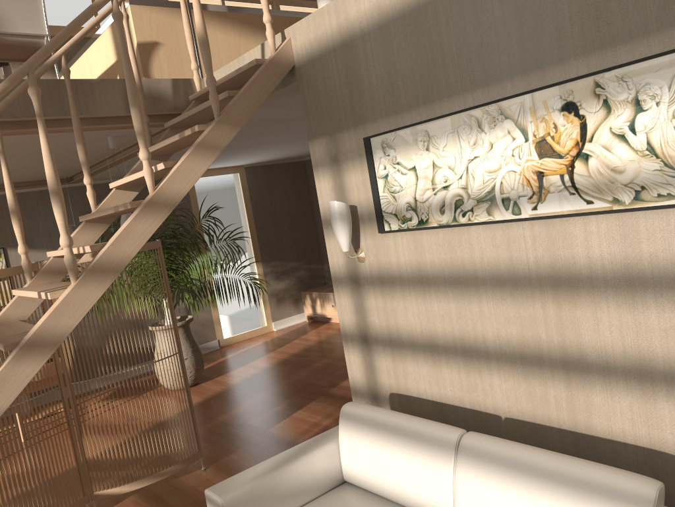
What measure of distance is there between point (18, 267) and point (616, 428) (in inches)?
127

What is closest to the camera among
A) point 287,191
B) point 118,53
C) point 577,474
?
point 577,474

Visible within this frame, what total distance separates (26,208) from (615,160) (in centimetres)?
631

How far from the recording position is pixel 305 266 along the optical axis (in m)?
8.84

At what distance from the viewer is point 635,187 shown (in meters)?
1.97

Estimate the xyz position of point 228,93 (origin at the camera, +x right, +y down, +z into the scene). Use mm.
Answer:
(-577, -846, 3093)

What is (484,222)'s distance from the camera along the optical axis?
2.47 meters

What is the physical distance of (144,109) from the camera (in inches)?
146

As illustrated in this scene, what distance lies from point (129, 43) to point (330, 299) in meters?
5.01

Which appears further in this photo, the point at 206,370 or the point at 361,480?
the point at 206,370

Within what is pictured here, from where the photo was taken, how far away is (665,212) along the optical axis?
1.93 m

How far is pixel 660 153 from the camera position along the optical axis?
6.20 ft

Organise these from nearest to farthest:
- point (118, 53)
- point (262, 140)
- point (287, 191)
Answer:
1. point (118, 53)
2. point (262, 140)
3. point (287, 191)

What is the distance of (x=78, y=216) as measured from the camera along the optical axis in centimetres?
684

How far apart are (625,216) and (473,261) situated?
0.70 metres

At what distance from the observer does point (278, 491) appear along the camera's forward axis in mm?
2569

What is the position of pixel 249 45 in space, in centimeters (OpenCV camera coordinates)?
(-83, -196, 551)

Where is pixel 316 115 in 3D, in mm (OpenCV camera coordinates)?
(-118, -758, 3224)

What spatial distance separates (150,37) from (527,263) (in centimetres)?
393

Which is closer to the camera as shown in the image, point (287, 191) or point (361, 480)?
point (361, 480)

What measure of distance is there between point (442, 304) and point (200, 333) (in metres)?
5.56

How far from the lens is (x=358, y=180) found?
10.0ft

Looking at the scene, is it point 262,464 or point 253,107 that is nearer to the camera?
point 262,464
